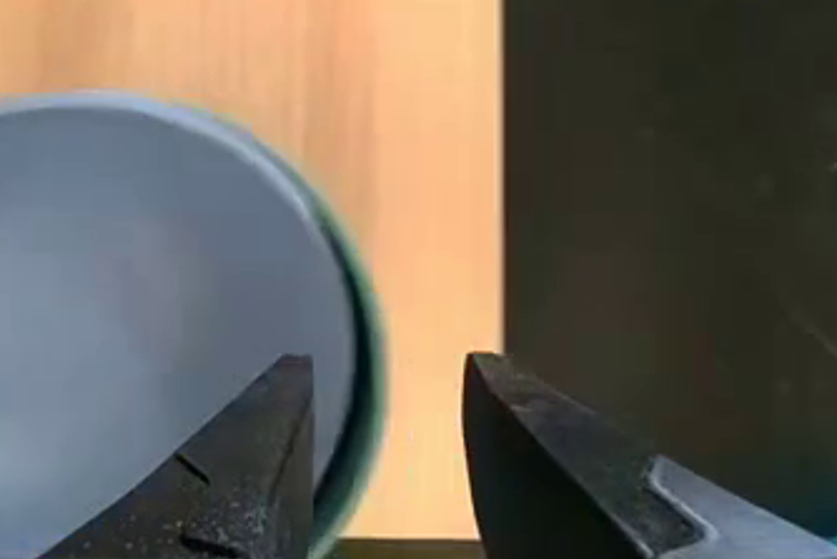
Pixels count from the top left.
how far is the grey-blue bowl at (x=18, y=324) away from the gripper tips
Round it. Tell me briefly.
Answer: approx 0.13 meters
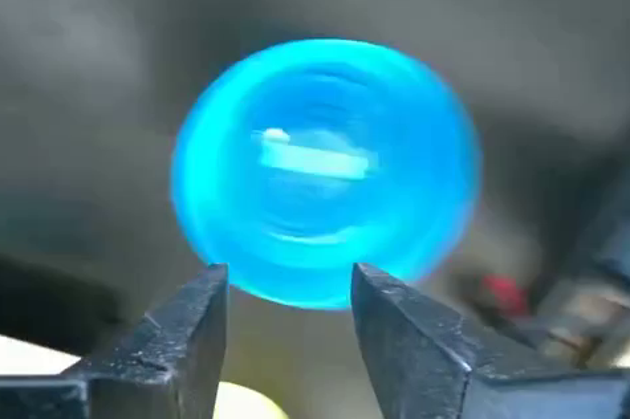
how far is the cyan bowl at (x=326, y=174) away from the gripper tips
Round it. Tell me briefly.
Answer: approx 0.12 meters
